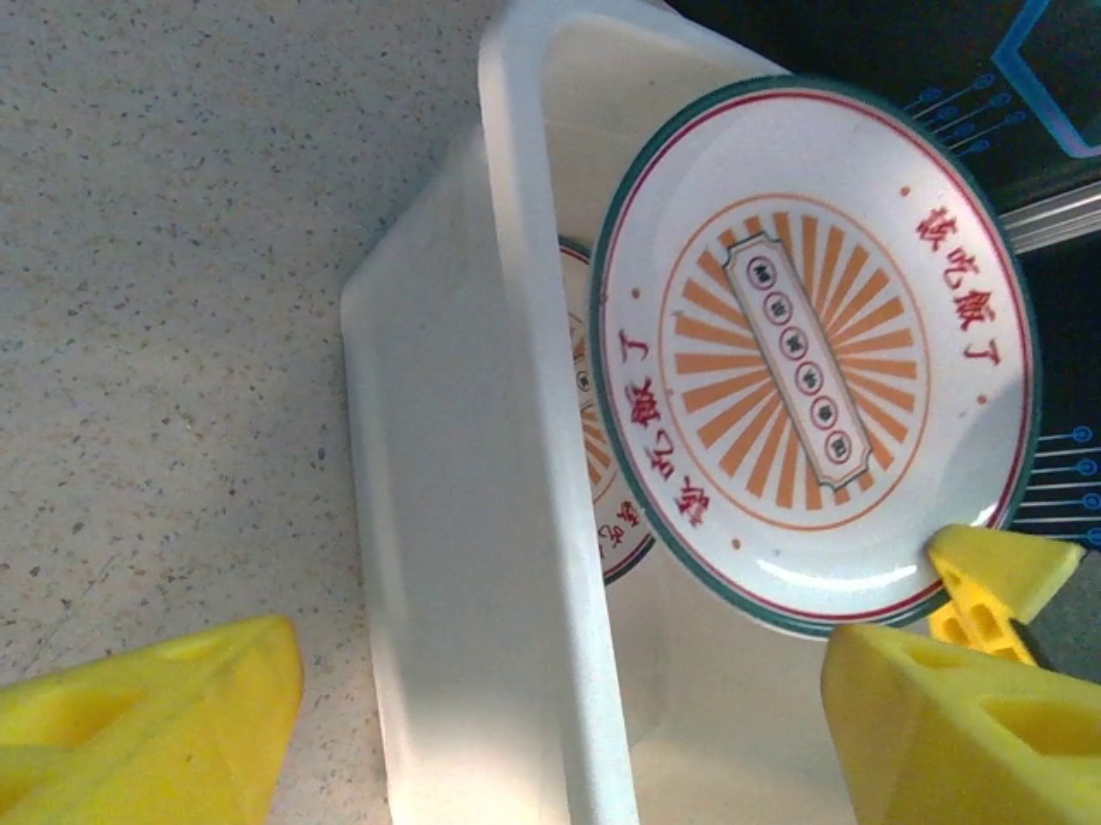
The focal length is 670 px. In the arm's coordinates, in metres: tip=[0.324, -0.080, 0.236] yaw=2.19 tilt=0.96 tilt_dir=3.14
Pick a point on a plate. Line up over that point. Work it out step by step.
Plate: at (816, 377)
Going straight down, the gripper lands at: (202, 608)
Error right in the picture ~ 0.140 m
Error up in the picture ~ 0.078 m
Picture right, in the arm's axes = (cos(yaw), sin(yaw)) = (cos(2.19), sin(2.19)) = (-0.580, 0.814)
Picture up, in the arm's axes = (-sin(yaw), cos(yaw)) = (-0.814, -0.580)
Move = error right * picture right + error up * picture up = 0.140 * (-0.580, 0.814) + 0.078 * (-0.814, -0.580) = (-0.145, 0.069) m
Target = tip + move = (0.324, -0.080) + (-0.145, 0.069) = (0.179, -0.011) m
Length of the move = sqrt((-0.145)**2 + 0.069**2) = 0.161 m
Lined up before the move (within 0.02 m)? 0.161 >= 0.02, so no
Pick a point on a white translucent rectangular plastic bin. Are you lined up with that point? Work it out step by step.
White translucent rectangular plastic bin: at (503, 703)
Going straight down, the gripper lands at: (202, 608)
Error right in the picture ~ 0.059 m
Error up in the picture ~ -0.025 m
Picture right, in the arm's axes = (cos(yaw), sin(yaw)) = (cos(2.19), sin(2.19)) = (-0.580, 0.814)
Picture up, in the arm's axes = (-sin(yaw), cos(yaw)) = (-0.814, -0.580)
Move = error right * picture right + error up * picture up = 0.059 * (-0.580, 0.814) + (-0.025) * (-0.814, -0.580) = (-0.014, 0.063) m
Target = tip + move = (0.324, -0.080) + (-0.014, 0.063) = (0.310, -0.017) m
Length of the move = sqrt((-0.014)**2 + 0.063**2) = 0.065 m
Lined up (within 0.02 m)? 0.065 >= 0.02, so no
